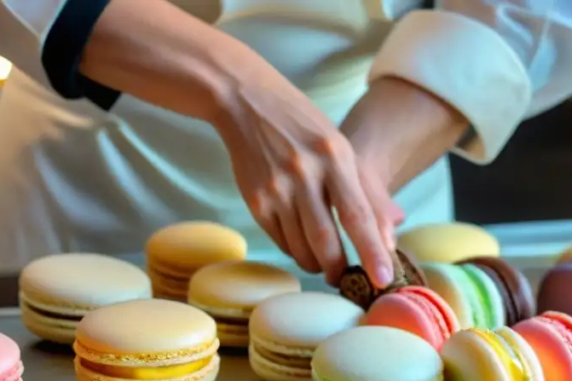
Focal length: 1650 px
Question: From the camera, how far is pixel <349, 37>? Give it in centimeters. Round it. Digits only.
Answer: 76

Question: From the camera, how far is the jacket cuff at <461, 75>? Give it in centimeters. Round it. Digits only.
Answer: 70

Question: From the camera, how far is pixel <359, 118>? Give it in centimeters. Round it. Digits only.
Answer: 70

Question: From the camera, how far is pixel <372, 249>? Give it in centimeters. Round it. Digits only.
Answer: 61

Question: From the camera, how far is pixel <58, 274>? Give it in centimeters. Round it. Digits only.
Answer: 62

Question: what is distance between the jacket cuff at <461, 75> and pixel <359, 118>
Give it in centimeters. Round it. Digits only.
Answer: 5

